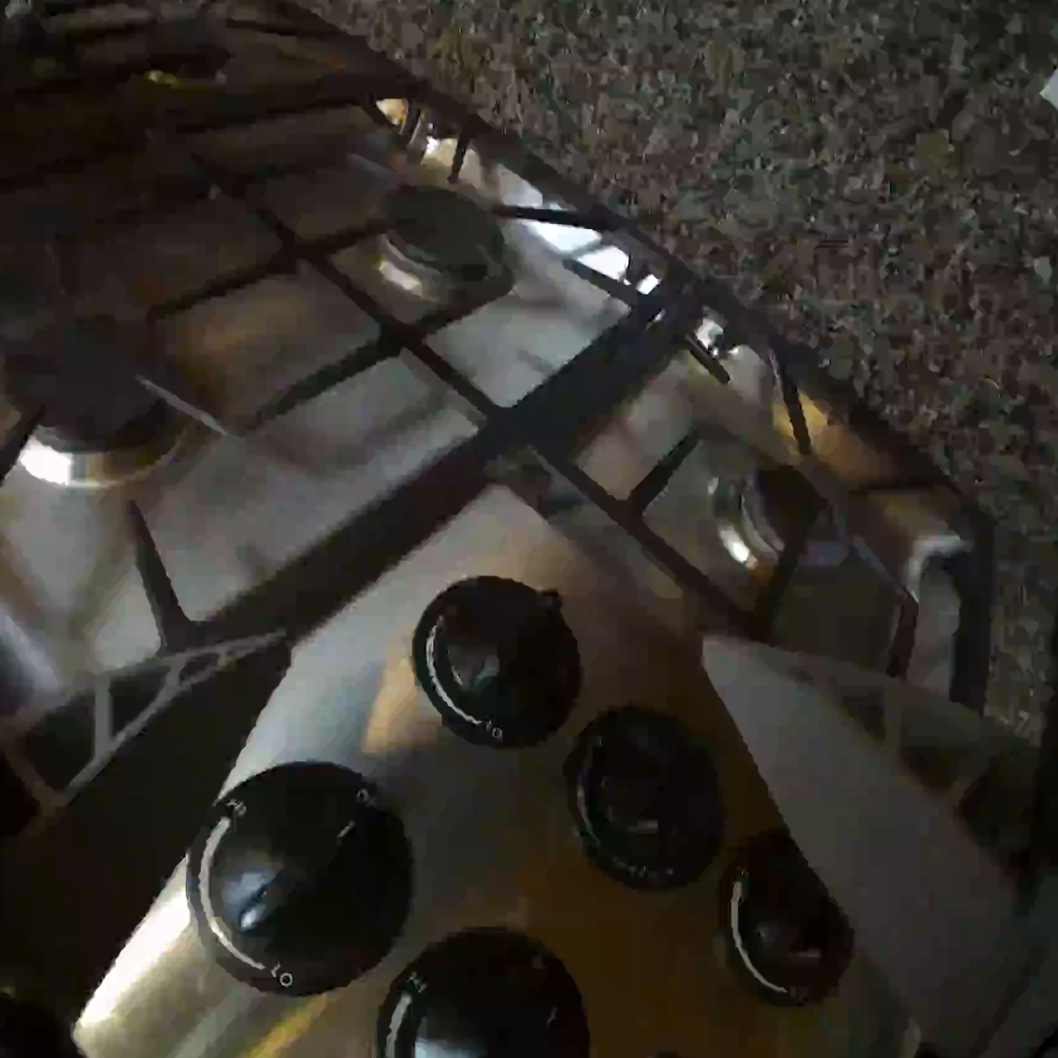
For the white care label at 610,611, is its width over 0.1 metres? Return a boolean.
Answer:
There isn't a white care label in this view.
